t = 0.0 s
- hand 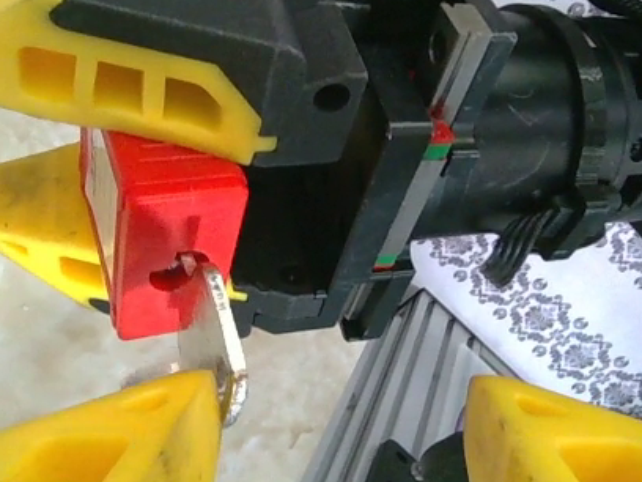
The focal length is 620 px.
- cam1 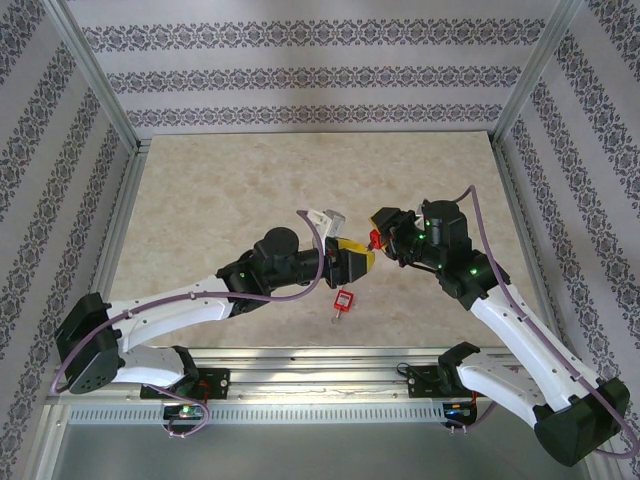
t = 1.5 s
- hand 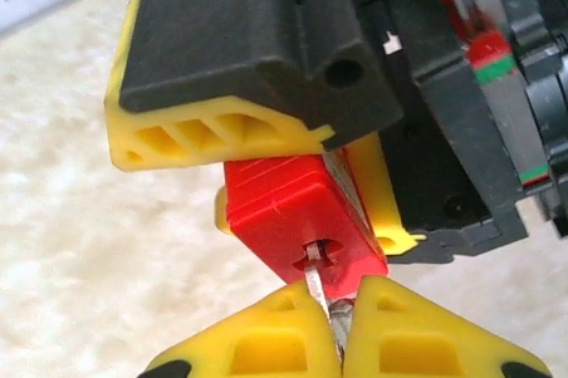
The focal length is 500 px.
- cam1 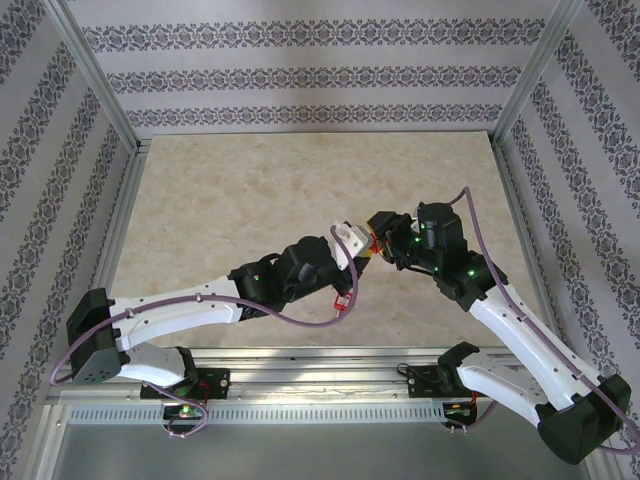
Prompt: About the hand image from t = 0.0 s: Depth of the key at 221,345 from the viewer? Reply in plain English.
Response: I'd estimate 0.095 m.

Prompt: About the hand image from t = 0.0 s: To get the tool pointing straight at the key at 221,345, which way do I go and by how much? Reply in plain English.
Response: Adjust 0.019 m to the left and 0.007 m up.

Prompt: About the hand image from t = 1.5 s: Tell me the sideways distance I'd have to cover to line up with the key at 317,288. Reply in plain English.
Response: It's 0.005 m to the left.

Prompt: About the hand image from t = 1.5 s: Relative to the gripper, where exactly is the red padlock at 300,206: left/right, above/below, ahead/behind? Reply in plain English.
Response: You'd move 0.008 m to the left, 0.020 m up and 0.005 m forward.

